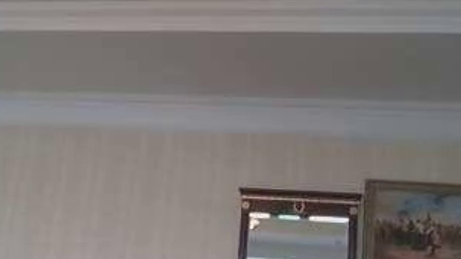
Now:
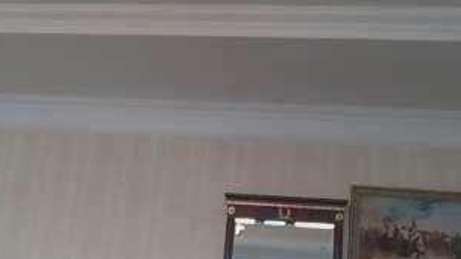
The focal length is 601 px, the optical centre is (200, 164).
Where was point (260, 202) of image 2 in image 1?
[274, 196]
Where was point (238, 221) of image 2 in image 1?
[253, 216]
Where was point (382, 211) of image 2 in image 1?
[397, 204]
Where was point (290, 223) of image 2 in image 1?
[304, 217]
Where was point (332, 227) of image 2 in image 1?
[347, 221]
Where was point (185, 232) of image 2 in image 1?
[200, 227]
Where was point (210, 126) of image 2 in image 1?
[223, 121]
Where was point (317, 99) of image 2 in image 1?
[331, 93]
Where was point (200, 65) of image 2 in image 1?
[214, 61]
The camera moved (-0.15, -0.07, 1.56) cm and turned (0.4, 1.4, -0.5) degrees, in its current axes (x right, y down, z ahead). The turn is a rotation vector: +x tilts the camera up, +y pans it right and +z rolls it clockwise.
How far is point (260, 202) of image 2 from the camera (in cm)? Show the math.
In image 1: (274, 196)
Lens distortion: small
With the camera's turn undone = (274, 196) rotated by (-0.4, -1.4, 0.5) degrees = (259, 201)
Disparity in x = 259 − 260 = -1 px, too small to triangulate
Depth ≈ 354.5 cm
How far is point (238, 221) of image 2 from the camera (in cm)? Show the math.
In image 1: (253, 216)
Lens distortion: small
With the camera's turn undone = (253, 216) rotated by (-0.4, -1.4, 0.5) degrees = (238, 221)
Disparity in x = 238 − 238 = 0 px, too small to triangulate
Depth ≈ 357.7 cm
